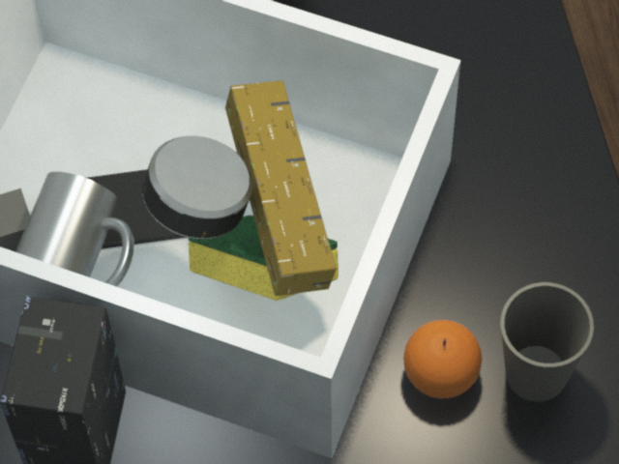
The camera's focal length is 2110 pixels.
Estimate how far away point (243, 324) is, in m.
1.80
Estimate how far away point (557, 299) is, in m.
1.72
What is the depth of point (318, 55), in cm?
176.9
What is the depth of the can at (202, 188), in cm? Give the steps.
Actual size ≈ 8.3 cm
Edge pixels: (147, 170), (246, 203)
Apparent size = √((246 - 147)² + (203 - 170)²) = 104 px
Distance from the camera = focal length · actual size / apparent size = 2110 · 8.3 / 104 = 168.4 cm
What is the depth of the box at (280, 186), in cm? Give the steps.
Actual size ≈ 4.9 cm
Edge pixels: (251, 194), (310, 179)
Apparent size = √((310 - 251)² + (194 - 179)²) = 61 px
Distance from the camera = focal length · actual size / apparent size = 2110 · 4.9 / 61 = 169.5 cm
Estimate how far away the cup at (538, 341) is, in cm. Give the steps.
Actual size ≈ 7.0 cm
Edge pixels: (502, 341), (590, 341)
Apparent size = 590 - 502 = 88 px
Distance from the camera = focal length · actual size / apparent size = 2110 · 7.0 / 88 = 167.8 cm
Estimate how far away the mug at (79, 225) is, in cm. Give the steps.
Actual size ≈ 9.1 cm
Edge pixels: (33, 209), (133, 244)
Apparent size = √((133 - 33)² + (244 - 209)²) = 106 px
Distance from the camera = focal length · actual size / apparent size = 2110 · 9.1 / 106 = 181.1 cm
